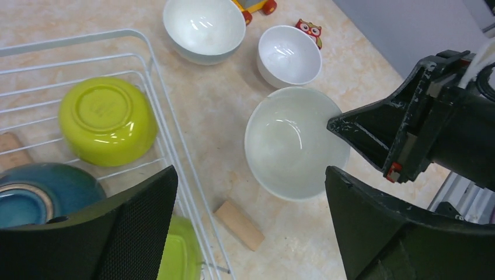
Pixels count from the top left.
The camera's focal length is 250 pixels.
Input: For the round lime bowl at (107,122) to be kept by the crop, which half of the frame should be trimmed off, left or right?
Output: right
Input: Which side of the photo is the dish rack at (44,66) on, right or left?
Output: left
